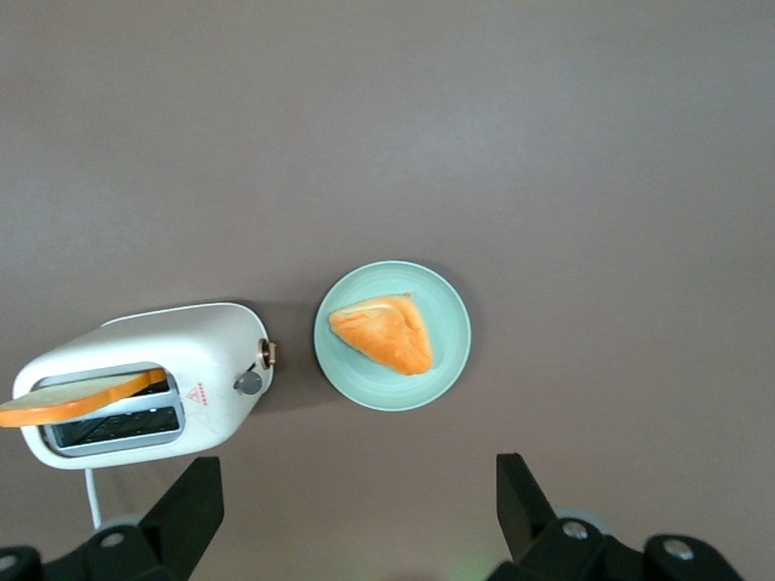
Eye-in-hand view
Question: How far the fingers are from the bread slice at column 383, row 327?
Answer: 41.5 centimeters.

Question: Is the grey round button at column 248, row 384 rightward of where the gripper currently is?
Answer: No.

Question: The toaster at column 213, row 350 is to the right of the end effector, true?
Answer: No.

Question: Project the fingertip-to-toaster at column 213, row 350 vector onto the approach axis: how long is it?
Answer: 31.0 centimeters.

